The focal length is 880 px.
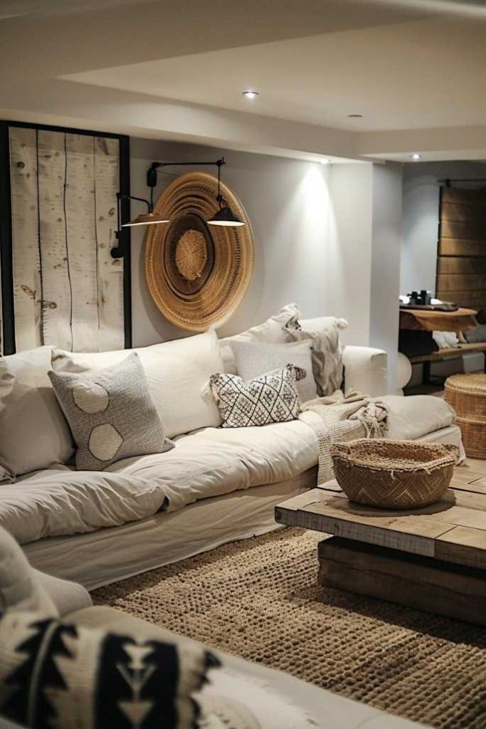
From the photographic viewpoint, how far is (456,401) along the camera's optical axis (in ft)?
19.6

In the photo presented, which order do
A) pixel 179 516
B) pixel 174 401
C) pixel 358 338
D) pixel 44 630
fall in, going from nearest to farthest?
pixel 44 630 → pixel 179 516 → pixel 174 401 → pixel 358 338

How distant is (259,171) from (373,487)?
2.98m

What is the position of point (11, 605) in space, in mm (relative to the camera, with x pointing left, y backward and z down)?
(451, -1713, 470)

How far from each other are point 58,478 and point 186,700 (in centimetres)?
244

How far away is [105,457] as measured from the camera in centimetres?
393

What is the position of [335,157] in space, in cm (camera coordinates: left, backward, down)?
(-61, -583, -137)

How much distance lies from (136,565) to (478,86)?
8.89 feet

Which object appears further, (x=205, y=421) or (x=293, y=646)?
(x=205, y=421)

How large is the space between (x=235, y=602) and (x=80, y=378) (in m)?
1.25

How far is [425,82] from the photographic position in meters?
4.04

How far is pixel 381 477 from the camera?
10.9 ft

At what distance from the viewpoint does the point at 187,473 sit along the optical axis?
3887mm

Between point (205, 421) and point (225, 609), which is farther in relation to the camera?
point (205, 421)

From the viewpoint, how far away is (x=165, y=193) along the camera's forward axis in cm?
503

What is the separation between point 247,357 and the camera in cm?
507

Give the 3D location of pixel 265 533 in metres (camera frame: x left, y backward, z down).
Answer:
(-0.11, -4.28, 0.82)

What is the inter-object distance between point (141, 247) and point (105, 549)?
2025 millimetres

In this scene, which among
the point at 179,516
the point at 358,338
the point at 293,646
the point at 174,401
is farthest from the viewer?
the point at 358,338

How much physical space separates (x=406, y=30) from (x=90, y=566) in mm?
2323

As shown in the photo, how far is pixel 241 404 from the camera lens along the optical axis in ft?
15.4

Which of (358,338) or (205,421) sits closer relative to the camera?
(205,421)

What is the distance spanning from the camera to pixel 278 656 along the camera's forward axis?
3.01 m
